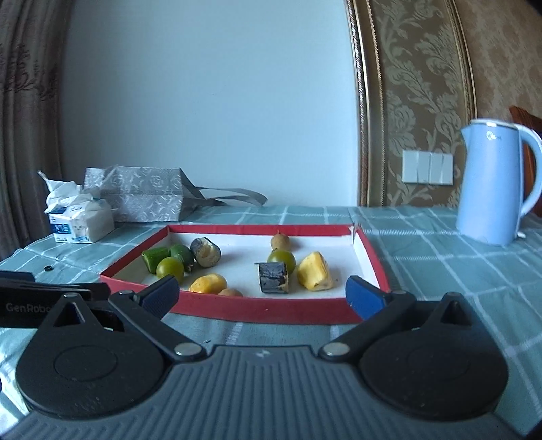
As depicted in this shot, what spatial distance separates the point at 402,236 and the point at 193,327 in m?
0.376

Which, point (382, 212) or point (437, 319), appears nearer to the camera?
point (437, 319)

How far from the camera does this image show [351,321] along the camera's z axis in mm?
211

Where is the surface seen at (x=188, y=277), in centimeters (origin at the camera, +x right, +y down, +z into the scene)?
(-9.6, 8.1, 31.3)

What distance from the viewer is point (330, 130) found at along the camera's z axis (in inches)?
27.71

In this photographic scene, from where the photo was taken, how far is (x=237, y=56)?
688 millimetres

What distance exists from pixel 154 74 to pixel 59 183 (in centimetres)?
56.0

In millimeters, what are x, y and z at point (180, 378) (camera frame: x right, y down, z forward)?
(-18, 36, 45)

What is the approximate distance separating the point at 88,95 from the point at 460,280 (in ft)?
4.265

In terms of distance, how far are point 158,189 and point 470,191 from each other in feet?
2.159

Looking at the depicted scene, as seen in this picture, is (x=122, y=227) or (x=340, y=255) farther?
(x=122, y=227)

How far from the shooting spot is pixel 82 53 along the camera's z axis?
0.757m

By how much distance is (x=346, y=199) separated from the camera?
2.463 feet

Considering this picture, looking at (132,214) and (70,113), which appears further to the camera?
(70,113)

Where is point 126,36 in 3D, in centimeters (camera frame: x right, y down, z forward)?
(-54.3, -72.1, 71.6)

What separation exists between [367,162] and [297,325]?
531 mm

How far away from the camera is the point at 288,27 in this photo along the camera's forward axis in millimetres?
628

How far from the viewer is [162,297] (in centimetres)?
10.0

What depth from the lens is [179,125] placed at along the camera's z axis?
0.784 metres

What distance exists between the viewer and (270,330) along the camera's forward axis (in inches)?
8.62

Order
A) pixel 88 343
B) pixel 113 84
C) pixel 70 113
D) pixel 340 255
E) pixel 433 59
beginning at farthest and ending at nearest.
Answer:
1. pixel 70 113
2. pixel 113 84
3. pixel 433 59
4. pixel 340 255
5. pixel 88 343

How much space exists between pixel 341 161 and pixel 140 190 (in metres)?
0.562

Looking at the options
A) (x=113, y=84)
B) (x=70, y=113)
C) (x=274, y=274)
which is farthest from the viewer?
(x=70, y=113)
